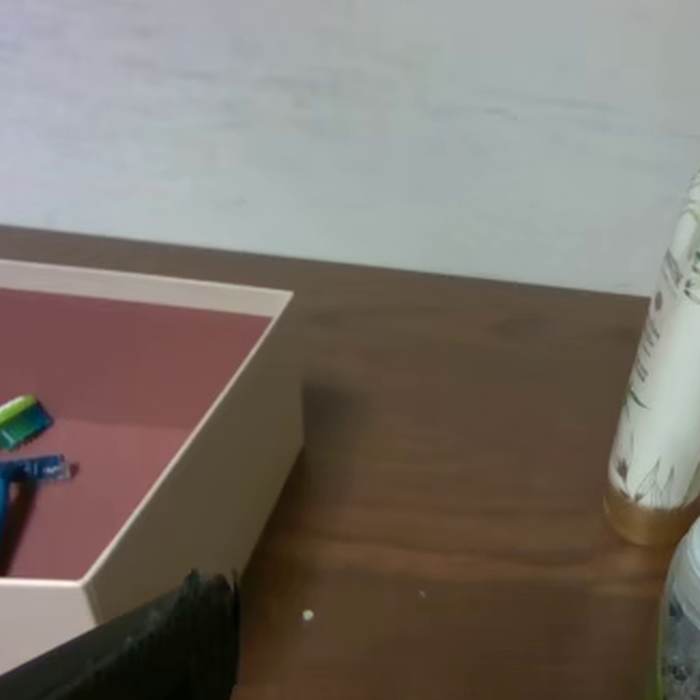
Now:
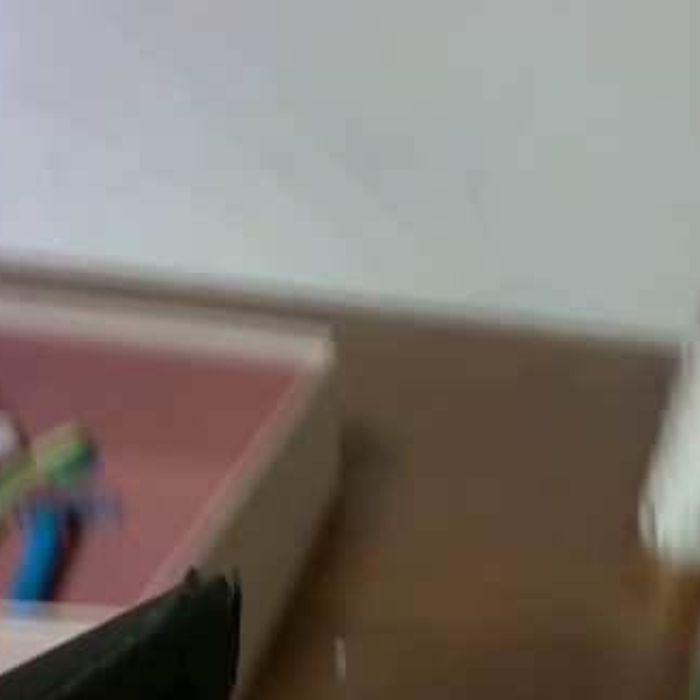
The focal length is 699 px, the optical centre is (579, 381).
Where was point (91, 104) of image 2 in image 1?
[21, 45]
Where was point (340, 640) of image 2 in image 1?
[308, 588]
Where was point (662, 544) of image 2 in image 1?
[632, 490]
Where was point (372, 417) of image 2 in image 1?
[337, 373]
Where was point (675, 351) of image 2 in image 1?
[645, 304]
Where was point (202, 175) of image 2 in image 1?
[149, 123]
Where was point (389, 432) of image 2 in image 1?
[355, 388]
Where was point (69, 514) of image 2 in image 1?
[20, 477]
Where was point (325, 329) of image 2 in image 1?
[286, 285]
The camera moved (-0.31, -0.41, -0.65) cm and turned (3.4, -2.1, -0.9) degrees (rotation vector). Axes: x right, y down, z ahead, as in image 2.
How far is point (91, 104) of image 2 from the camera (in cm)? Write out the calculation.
Match in image 1: (21, 45)
Lens distortion: too large to triangulate
Depth by eye ≈ 53.5 cm
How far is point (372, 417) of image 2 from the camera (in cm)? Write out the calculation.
Match in image 1: (337, 373)
Lens distortion: small
Without the rotation = (337, 373) rotated by (-3.4, 2.1, 0.9) degrees = (365, 411)
Shift in x = 365 - 372 = -7 px, too small to triangulate
Depth by eye ≈ 46.4 cm
